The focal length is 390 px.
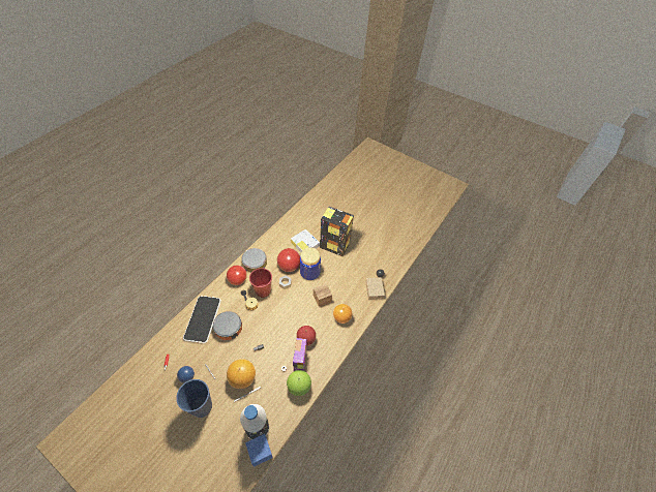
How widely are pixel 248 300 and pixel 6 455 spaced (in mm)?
1466

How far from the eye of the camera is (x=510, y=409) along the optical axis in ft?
6.38

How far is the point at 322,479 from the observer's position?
1728mm

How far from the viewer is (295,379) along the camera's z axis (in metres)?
1.07

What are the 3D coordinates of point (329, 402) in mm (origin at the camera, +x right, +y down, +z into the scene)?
(8, 774, 1926)

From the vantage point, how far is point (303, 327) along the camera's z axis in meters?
1.17

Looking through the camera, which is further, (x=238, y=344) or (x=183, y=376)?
(x=238, y=344)

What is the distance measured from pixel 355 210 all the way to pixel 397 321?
0.93 metres

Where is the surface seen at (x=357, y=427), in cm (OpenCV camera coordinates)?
(14.1, 86.7, 186.3)

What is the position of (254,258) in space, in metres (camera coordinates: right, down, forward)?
(-0.252, 0.045, 1.335)

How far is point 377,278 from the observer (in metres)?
1.32

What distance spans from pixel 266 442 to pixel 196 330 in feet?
1.33

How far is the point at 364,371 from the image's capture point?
2027 mm

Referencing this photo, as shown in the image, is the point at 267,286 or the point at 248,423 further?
the point at 267,286

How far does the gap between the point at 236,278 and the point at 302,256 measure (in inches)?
8.89

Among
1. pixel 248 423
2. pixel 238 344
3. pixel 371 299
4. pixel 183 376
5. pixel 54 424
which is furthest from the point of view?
pixel 54 424

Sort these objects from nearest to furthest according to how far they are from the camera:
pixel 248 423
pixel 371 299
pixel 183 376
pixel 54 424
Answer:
pixel 248 423, pixel 183 376, pixel 371 299, pixel 54 424

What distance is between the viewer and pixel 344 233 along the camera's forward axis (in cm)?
129.4

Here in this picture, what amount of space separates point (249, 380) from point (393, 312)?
51.65 inches

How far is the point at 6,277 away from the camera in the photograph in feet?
7.44

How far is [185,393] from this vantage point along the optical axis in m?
1.02

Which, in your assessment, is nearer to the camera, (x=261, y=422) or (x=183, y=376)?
(x=261, y=422)

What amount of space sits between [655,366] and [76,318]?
3.16 m
